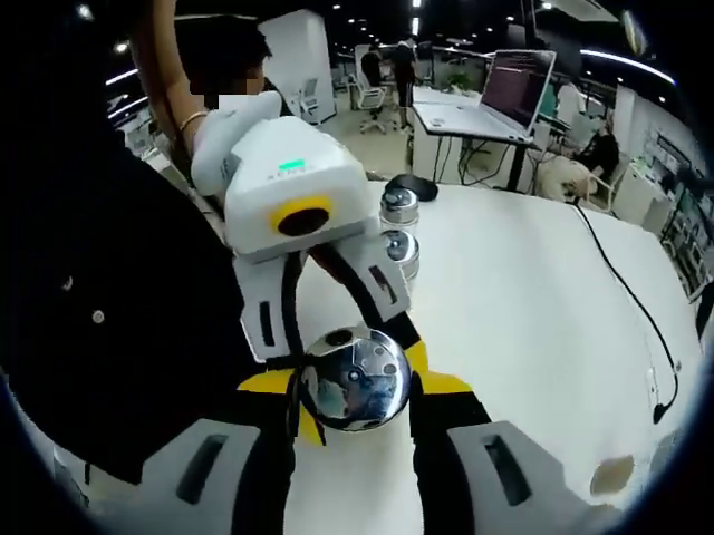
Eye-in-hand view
What depth does the camera see the spot at (548, 281) at, in centimetres? Use a full sentence. The spot at (548, 281) sits 27.1 cm from the camera.
I need to know if the spot at (544, 237) is closer than 78 cm to the camera. Yes or no? Yes.
Determine whether the spot at (521, 362) is located at a distance greater than 33 cm from the camera. Yes or no? No.
